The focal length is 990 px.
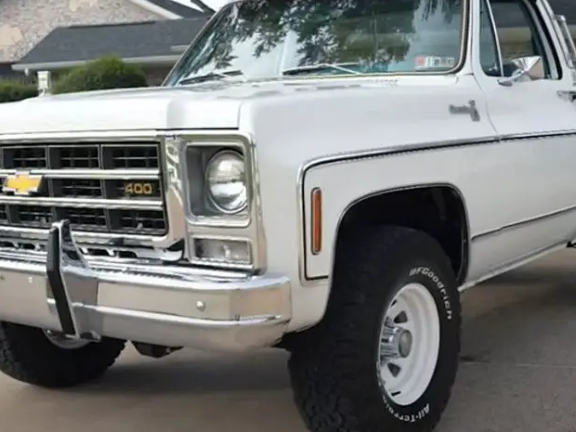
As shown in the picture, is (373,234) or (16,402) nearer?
(373,234)

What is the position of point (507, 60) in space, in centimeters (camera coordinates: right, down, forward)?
(110, -78, 495)

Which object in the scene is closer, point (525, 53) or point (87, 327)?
point (87, 327)

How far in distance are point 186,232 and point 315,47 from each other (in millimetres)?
1874

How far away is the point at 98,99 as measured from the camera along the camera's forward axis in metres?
3.63

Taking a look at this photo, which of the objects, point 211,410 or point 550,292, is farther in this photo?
point 550,292

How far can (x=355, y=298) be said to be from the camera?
11.5 ft

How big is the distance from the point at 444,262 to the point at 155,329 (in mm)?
1296

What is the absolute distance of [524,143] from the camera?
4.67m

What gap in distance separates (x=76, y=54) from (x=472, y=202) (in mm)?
18703

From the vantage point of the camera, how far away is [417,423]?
3.87 m

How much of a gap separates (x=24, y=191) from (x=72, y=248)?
432 mm

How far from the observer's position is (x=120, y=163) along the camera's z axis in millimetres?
3498

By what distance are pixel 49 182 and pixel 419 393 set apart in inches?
65.7

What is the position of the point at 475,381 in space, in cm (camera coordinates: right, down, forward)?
(93, 82, 491)

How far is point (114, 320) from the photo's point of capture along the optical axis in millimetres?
3352

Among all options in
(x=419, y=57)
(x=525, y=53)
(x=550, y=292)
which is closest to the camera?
(x=419, y=57)

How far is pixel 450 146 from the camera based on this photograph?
404 cm

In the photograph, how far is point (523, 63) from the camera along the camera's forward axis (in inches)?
190

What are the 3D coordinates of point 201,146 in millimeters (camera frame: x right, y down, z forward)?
(-288, -231, 3262)

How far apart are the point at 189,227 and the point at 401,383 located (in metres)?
1.19

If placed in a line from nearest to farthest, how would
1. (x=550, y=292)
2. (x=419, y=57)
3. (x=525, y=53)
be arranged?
(x=419, y=57) → (x=525, y=53) → (x=550, y=292)

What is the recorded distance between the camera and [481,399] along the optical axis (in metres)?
4.60
